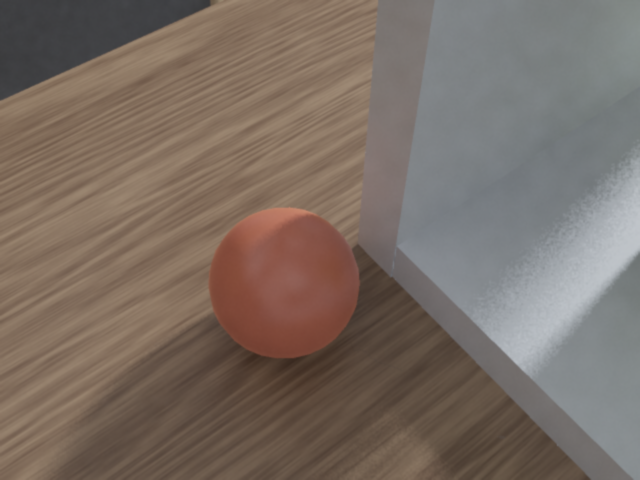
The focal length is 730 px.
How far does the ball at column 283, row 283 lie from the point of view of this shot?
(A) 55 cm
(B) 26 cm
(C) 17 cm
(D) 38 cm
(C)
Identify whichever of the spot at pixel column 42, row 205 and the spot at pixel column 240, row 319 lies farther from the camera.
(A) the spot at pixel column 42, row 205
(B) the spot at pixel column 240, row 319
(A)
Tell me the distance between the camera and the spot at pixel column 341, row 216.
(A) 23 cm
(B) 36 cm
(A)
Compute the norm of the vector from the spot at pixel column 12, row 133 to the ball at column 283, row 283.
(A) 9 cm
(B) 7 cm
(C) 13 cm
(C)
Please tell me the depth of the spot at pixel column 302, row 296 as seen from the camera.
(A) 18 cm
(B) 2 cm
(C) 5 cm
(D) 9 cm
(A)
